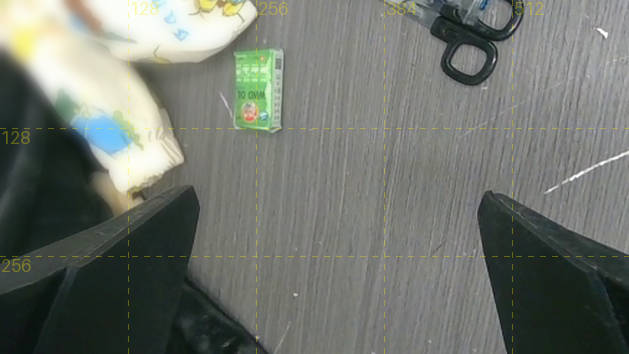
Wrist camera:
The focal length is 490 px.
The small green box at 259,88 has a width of 1.4 inches.
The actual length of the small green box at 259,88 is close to 2.3 inches.
